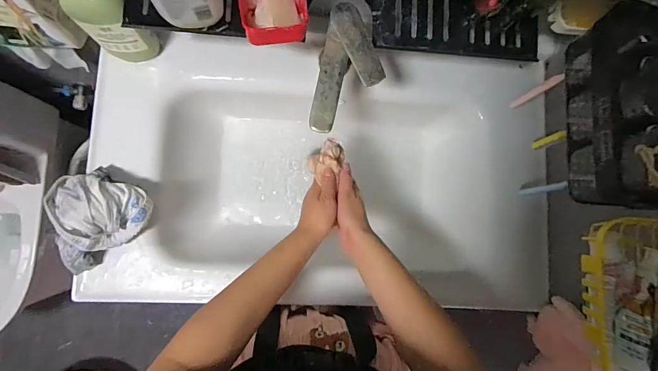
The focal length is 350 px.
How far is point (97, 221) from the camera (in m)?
0.51
